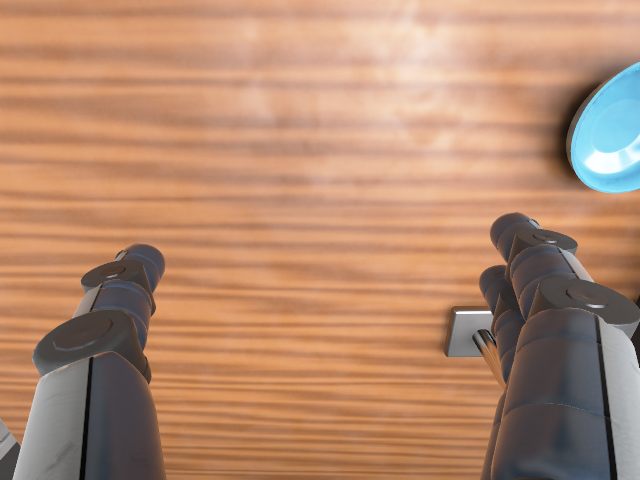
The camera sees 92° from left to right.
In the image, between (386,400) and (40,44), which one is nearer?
(40,44)

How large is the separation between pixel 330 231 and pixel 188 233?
14.4 centimetres

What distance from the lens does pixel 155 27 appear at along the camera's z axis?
0.776 ft

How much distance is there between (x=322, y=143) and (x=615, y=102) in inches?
9.31

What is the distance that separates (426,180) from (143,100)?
255mm

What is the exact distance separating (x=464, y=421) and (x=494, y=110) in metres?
0.41

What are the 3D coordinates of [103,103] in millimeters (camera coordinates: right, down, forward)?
(-183, -115, 261)

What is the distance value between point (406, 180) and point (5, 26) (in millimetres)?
344

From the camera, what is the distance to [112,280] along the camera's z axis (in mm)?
98

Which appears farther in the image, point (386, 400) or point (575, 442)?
point (386, 400)

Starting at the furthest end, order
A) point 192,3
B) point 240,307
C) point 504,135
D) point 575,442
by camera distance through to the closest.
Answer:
point 240,307 > point 504,135 > point 192,3 > point 575,442

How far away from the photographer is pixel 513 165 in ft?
0.91

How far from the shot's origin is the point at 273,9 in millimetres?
230

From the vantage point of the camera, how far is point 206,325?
365 mm

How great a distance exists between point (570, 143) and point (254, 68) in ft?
0.84

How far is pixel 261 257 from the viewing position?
12.72 inches

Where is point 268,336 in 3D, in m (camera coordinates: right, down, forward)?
(-0.062, 0.116, 0.370)

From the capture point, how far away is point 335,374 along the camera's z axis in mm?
396

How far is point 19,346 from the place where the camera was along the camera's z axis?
1.266 ft

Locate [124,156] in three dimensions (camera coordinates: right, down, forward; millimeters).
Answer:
(-177, -76, 280)

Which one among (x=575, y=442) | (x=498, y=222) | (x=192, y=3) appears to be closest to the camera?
(x=575, y=442)

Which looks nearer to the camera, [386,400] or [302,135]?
[302,135]

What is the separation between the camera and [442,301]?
1.126ft
